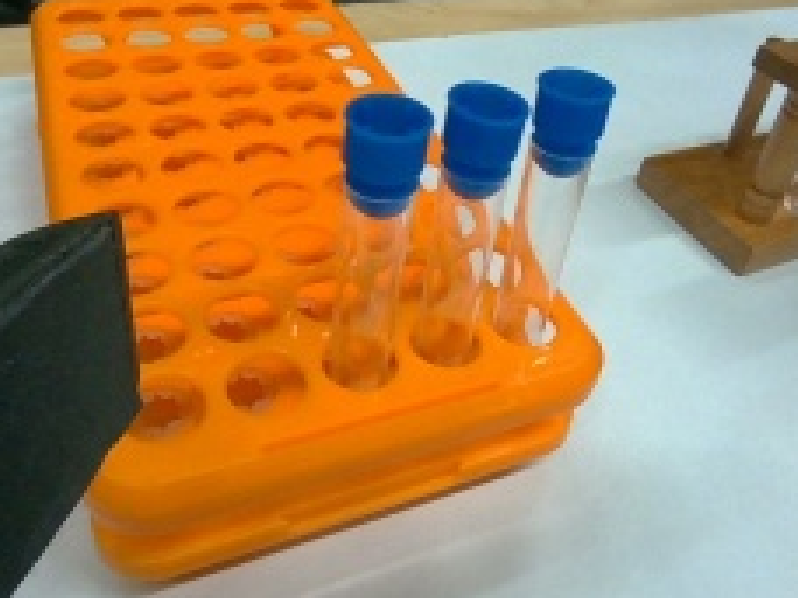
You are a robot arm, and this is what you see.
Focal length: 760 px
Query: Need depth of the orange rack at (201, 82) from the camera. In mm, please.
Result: 272mm
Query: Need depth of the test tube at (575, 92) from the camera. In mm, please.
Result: 157mm
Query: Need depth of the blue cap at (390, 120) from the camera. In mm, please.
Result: 141mm
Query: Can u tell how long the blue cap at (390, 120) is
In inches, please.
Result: 0.9in
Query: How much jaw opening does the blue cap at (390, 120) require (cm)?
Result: 1.4cm
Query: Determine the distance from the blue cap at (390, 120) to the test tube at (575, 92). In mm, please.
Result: 41mm
